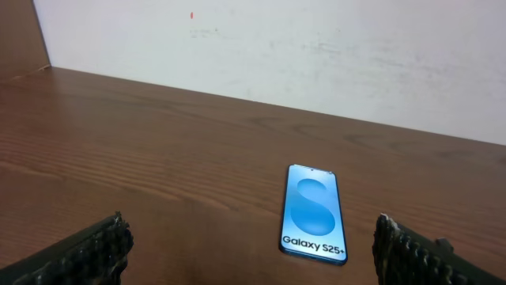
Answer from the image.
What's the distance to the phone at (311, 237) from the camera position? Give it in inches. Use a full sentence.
The phone at (311, 237) lies at roughly 11.6 in from the camera.
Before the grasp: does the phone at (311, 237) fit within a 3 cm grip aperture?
no
